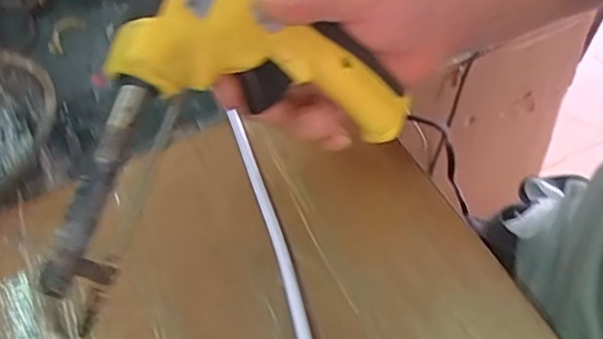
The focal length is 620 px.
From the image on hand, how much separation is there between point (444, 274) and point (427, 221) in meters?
0.031

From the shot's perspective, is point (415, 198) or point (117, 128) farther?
point (415, 198)

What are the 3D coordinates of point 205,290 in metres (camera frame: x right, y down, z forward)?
(-0.049, 0.061, 0.319)

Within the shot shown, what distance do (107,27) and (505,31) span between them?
0.276 meters

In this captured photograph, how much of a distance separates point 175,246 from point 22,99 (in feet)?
0.493

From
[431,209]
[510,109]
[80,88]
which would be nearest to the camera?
[431,209]

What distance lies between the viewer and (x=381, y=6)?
28.9 centimetres

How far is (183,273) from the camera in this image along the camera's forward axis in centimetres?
32.3

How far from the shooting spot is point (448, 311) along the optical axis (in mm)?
300

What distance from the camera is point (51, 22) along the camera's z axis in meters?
0.444

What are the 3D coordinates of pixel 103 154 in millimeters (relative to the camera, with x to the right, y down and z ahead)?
(-75, -6, 231)

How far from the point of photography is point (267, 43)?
0.895ft

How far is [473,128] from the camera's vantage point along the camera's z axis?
893 millimetres

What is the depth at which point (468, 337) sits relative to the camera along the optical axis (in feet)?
0.959

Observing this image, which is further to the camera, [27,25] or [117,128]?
[27,25]

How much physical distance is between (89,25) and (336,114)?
0.241 m

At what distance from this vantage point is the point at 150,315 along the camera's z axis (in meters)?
0.310

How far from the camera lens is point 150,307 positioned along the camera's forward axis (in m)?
0.311

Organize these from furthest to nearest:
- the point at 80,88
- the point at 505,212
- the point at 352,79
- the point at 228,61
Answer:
the point at 505,212 → the point at 80,88 → the point at 352,79 → the point at 228,61

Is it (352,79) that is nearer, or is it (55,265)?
(55,265)

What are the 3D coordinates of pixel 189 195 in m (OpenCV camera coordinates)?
(-0.063, 0.014, 0.345)

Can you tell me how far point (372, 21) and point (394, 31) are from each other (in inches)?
0.69

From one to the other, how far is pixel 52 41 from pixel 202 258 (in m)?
0.218
